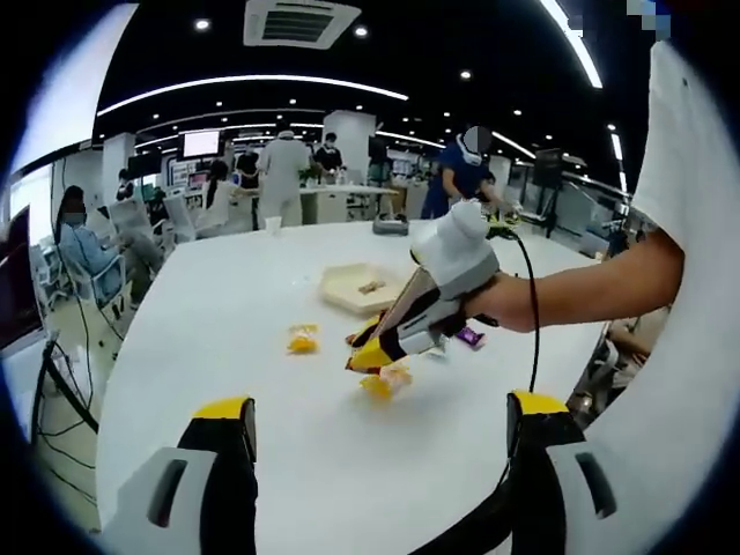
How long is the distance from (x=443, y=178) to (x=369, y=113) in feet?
16.378

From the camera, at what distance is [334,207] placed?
2.937 meters

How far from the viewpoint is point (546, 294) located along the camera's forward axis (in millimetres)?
205

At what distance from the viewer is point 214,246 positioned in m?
0.826

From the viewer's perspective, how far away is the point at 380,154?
374.3 cm

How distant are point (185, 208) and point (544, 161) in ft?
10.435

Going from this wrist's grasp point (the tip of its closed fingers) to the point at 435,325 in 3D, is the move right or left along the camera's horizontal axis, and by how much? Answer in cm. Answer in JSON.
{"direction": "right", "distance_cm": 5.7}

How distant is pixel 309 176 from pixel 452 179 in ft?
7.141

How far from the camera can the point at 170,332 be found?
0.365 m

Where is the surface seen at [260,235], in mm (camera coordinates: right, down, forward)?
(-505, -214, 970)

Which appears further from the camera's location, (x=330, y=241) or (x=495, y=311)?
(x=330, y=241)

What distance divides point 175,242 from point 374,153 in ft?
10.828

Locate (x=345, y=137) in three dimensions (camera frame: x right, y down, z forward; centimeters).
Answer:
(-76.1, -356.9, 514.3)

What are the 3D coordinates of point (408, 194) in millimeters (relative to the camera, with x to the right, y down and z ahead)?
(659, -1832, 4762)

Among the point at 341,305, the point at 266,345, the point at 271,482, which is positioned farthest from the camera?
the point at 341,305

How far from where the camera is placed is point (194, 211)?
1674 millimetres

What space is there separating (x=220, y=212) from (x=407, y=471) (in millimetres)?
2576

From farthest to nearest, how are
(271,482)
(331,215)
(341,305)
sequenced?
(331,215) > (341,305) > (271,482)

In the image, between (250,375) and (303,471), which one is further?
(250,375)

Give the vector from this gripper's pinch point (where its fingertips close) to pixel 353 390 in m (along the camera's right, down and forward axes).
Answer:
(-0.031, 0.102, 0.205)

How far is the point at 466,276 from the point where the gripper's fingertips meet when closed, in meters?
0.127

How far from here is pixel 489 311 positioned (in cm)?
21.7

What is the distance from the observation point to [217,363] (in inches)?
12.97

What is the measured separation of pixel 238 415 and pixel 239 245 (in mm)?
915

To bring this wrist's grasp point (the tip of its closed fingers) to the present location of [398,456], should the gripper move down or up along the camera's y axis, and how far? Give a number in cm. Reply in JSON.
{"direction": "down", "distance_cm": 15.3}

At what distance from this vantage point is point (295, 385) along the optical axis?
0.322m

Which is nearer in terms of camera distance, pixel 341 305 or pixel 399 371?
pixel 399 371
